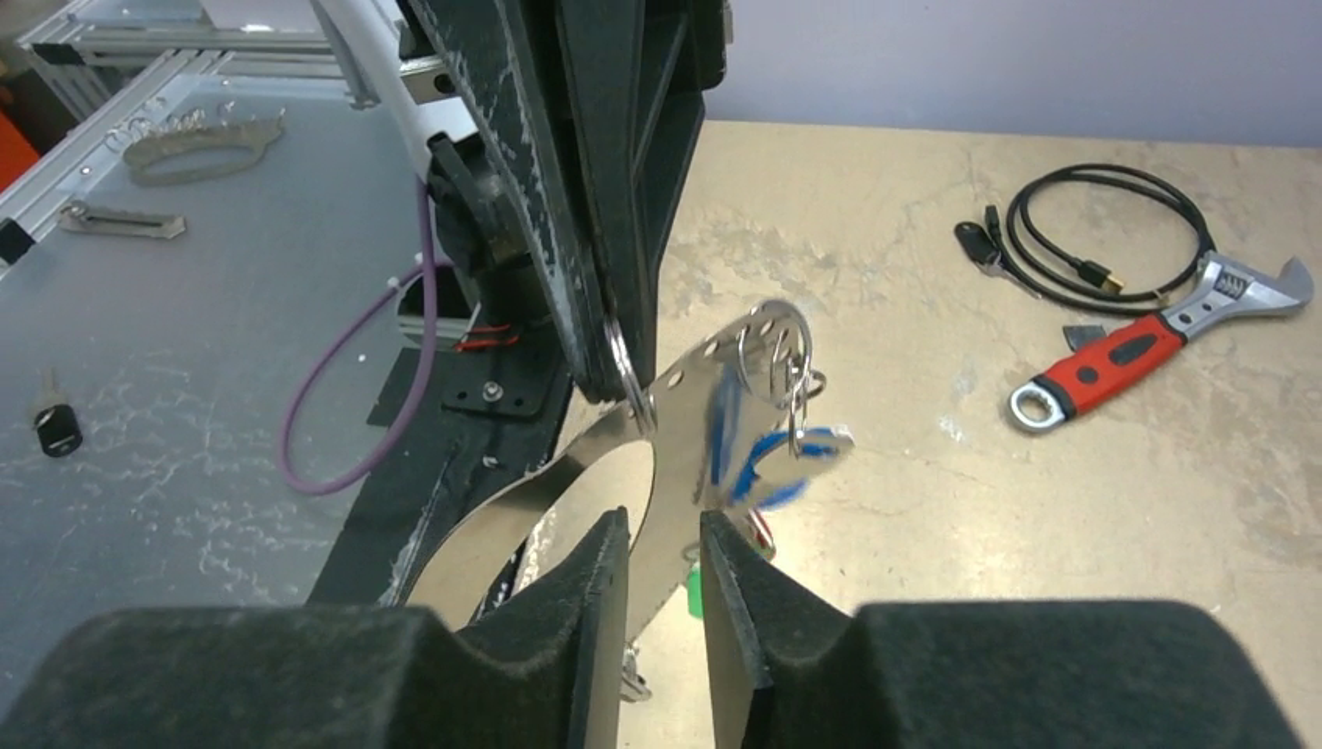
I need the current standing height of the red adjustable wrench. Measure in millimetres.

19 millimeters

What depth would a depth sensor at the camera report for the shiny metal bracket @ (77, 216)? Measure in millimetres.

594 millimeters

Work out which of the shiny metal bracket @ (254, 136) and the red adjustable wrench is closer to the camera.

the red adjustable wrench

